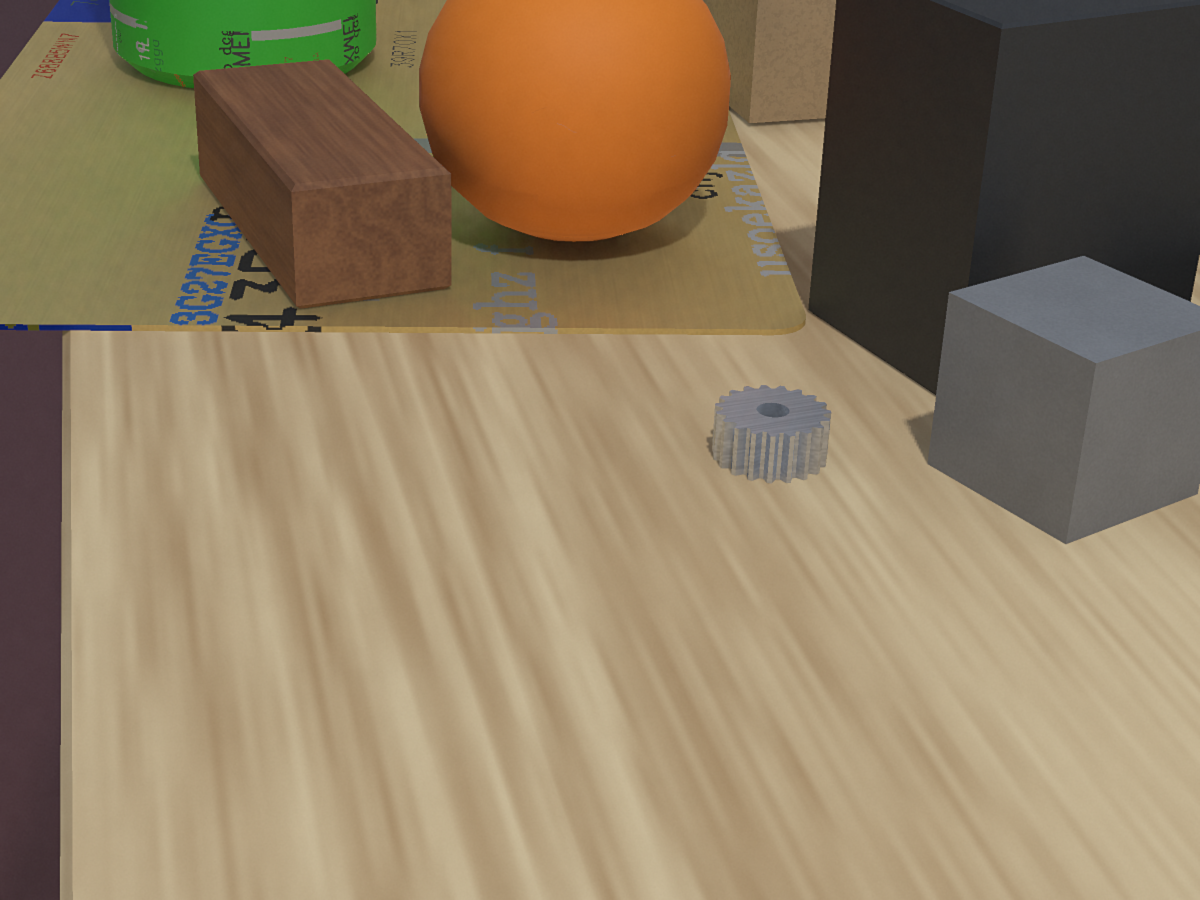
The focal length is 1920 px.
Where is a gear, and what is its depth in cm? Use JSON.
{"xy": [771, 433], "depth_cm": 39.5}
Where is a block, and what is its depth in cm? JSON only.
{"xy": [323, 183], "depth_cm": 45.4}
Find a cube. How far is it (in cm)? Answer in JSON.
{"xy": [1070, 396], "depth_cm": 37.0}
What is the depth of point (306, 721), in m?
0.320
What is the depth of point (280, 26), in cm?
60.7
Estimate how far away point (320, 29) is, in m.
0.615
